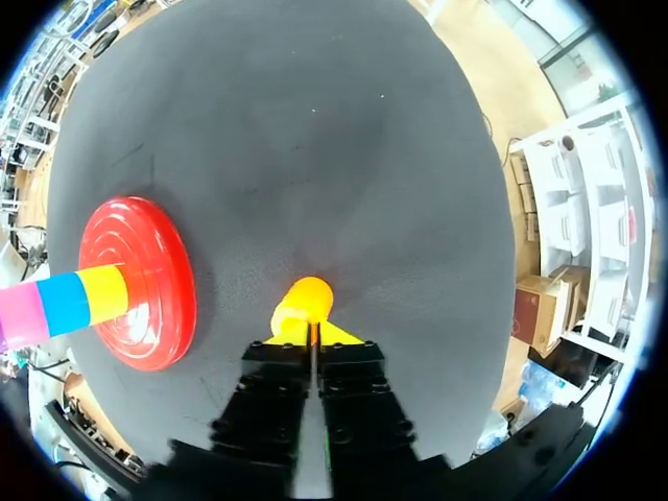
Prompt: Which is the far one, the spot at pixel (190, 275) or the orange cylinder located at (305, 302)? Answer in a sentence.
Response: Between the spot at pixel (190, 275) and the orange cylinder located at (305, 302), the more distant from the lens is the spot at pixel (190, 275).

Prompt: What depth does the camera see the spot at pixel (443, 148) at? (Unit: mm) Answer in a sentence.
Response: The spot at pixel (443, 148) lies at roughly 152 millimetres from the camera.

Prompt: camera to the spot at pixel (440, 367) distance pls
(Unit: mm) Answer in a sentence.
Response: The distance from the camera to the spot at pixel (440, 367) is 161 millimetres.

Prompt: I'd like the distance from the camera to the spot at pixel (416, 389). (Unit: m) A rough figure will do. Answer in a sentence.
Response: The depth of the spot at pixel (416, 389) is 0.16 metres.

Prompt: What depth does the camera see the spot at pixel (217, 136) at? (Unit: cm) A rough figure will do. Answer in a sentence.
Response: The spot at pixel (217, 136) lies at roughly 15 centimetres from the camera.

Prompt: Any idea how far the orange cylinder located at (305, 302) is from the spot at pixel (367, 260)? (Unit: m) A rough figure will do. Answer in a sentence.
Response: The actual distance between the orange cylinder located at (305, 302) and the spot at pixel (367, 260) is close to 0.06 metres.

